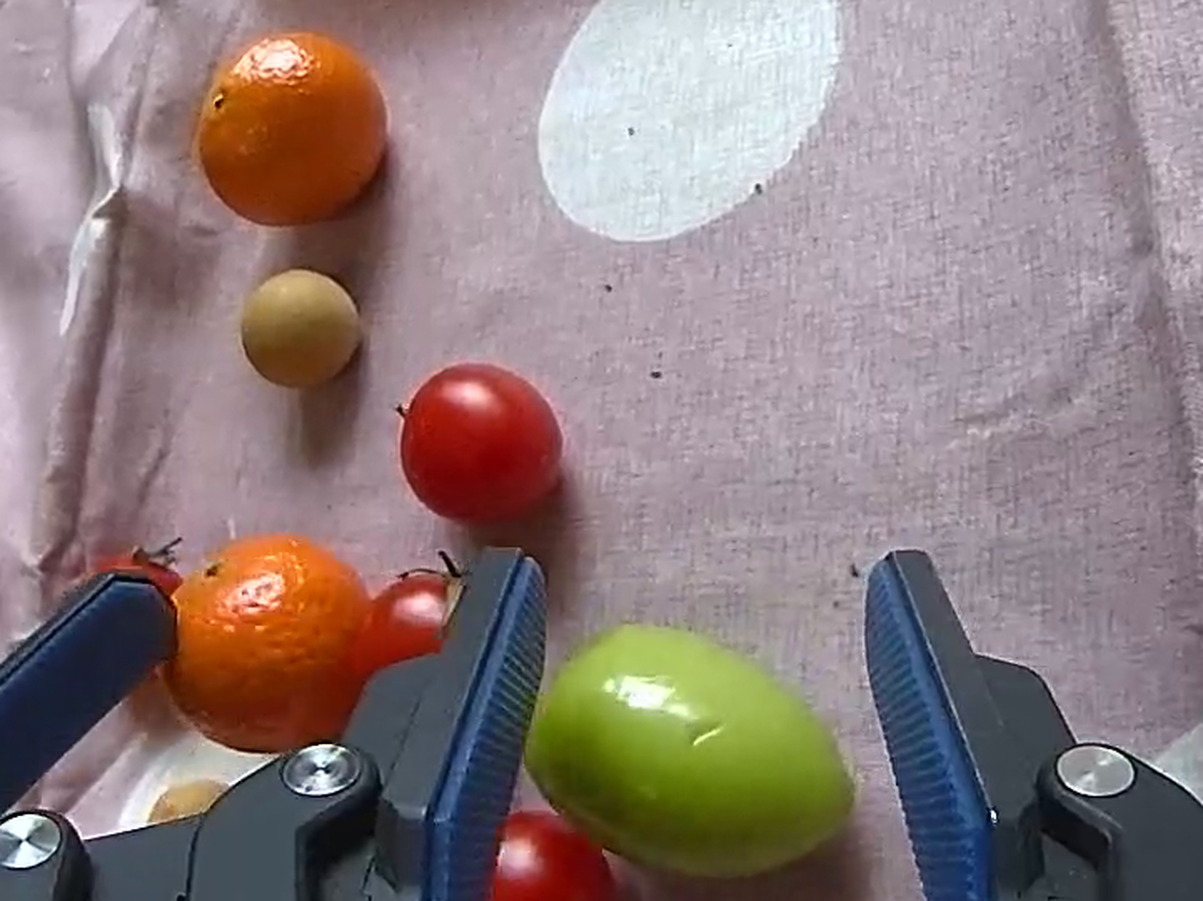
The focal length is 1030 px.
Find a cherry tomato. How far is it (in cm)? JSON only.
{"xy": [481, 439], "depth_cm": 16.8}
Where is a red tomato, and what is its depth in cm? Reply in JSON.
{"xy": [556, 891], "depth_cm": 13.4}
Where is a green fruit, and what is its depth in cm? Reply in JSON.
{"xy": [676, 756], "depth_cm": 12.2}
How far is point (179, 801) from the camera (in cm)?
17.2
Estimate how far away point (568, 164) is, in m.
0.210
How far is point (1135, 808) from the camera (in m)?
0.072
